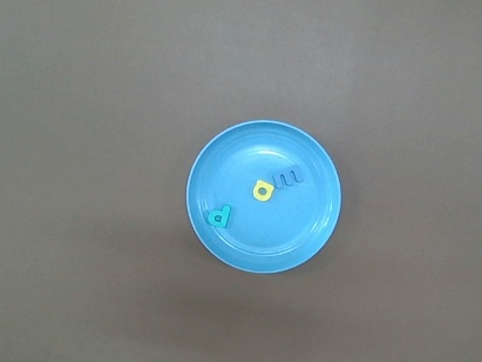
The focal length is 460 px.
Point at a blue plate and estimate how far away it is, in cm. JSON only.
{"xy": [264, 188], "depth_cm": 59.7}
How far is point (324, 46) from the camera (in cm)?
57.6
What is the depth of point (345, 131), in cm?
59.5
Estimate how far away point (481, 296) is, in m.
0.638
